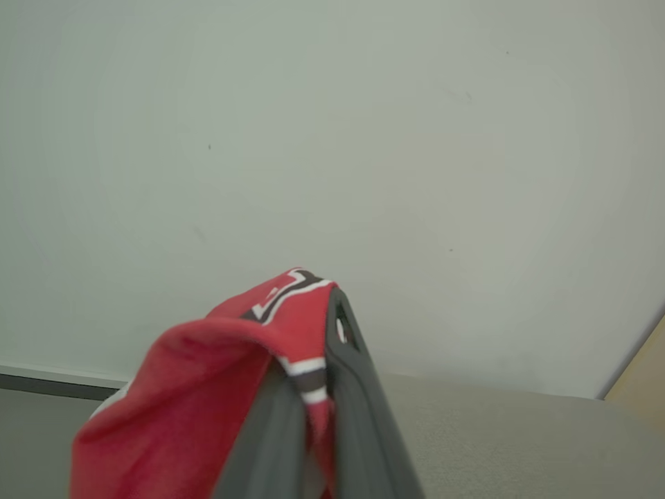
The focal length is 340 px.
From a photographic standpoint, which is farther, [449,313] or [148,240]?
[449,313]

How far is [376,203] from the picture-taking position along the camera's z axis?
683 millimetres

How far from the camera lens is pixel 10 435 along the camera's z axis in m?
0.56

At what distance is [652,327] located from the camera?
3.266ft

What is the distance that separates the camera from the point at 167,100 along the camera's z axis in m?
0.55

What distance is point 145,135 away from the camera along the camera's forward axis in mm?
562

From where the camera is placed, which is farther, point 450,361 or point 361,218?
point 450,361

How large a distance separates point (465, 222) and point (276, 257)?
40.6 centimetres

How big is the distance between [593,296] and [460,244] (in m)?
0.46

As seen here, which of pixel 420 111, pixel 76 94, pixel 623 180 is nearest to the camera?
pixel 76 94

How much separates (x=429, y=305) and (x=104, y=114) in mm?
724

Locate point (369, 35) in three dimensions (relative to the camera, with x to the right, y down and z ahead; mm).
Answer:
(61, -356, 588)

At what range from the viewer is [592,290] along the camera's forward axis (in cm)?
87.9

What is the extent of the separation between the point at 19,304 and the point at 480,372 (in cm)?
104.7

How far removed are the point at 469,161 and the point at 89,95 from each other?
26.64 inches

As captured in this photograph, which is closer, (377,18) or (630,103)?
(377,18)

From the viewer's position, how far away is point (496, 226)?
2.477ft

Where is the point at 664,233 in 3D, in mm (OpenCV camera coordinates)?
(873, -45, 870)

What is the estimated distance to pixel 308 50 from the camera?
576 mm

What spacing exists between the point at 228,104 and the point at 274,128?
82mm

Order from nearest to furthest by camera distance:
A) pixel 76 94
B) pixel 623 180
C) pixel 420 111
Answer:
pixel 76 94
pixel 420 111
pixel 623 180

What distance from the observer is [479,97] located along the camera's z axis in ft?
2.16

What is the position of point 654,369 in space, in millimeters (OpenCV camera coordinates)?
(810, 300, 804)
